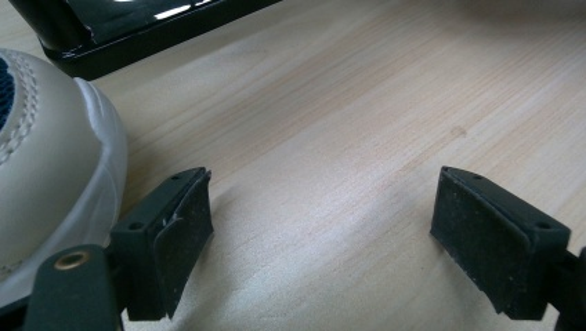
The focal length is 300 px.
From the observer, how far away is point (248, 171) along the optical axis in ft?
0.377

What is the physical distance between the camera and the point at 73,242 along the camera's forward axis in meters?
0.080

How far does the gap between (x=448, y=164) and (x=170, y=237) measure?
10.1 centimetres

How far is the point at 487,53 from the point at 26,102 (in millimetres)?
178

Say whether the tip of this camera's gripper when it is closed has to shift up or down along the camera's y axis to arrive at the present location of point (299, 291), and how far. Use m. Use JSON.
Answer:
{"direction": "down", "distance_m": 0.033}

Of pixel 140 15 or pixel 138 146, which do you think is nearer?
pixel 138 146

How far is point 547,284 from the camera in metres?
0.059

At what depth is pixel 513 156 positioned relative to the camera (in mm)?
115

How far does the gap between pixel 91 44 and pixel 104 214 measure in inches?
3.47

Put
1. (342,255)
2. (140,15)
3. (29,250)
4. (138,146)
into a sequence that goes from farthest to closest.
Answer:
(140,15)
(138,146)
(342,255)
(29,250)

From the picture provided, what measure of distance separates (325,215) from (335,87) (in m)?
0.061

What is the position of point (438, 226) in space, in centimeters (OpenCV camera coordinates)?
(4.7, 2.0, 9.6)

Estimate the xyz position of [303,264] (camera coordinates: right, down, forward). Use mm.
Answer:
(4, 33, 98)

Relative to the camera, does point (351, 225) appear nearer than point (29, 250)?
No

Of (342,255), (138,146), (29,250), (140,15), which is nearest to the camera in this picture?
(29,250)

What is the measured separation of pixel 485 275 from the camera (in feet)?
0.228

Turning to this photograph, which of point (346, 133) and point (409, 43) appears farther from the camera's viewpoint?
point (409, 43)

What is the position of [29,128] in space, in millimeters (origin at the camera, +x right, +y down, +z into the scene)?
(-61, -8, 69)

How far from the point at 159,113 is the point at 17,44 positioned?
0.090 metres

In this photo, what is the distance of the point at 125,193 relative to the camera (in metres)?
0.110

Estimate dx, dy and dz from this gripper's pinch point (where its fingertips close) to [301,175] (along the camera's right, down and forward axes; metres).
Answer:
(-0.007, -0.003, 0.001)

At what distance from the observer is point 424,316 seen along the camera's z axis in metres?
0.089

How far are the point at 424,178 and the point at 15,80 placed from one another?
12.6 cm

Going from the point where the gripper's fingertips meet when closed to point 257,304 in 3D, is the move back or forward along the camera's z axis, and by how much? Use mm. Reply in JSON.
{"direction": "back", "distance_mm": 20}

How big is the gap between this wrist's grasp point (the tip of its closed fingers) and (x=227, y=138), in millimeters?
42

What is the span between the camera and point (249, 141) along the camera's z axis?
0.121 m

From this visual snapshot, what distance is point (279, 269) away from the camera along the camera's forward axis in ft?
0.320
